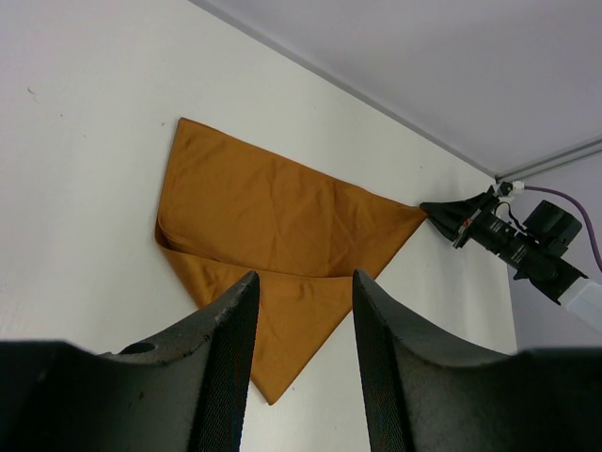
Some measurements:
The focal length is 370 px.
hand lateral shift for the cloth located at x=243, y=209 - Left by 7.9 cm
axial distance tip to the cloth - 24.1 cm
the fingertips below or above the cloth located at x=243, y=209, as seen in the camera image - Below
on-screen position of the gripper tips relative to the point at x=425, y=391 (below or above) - Above
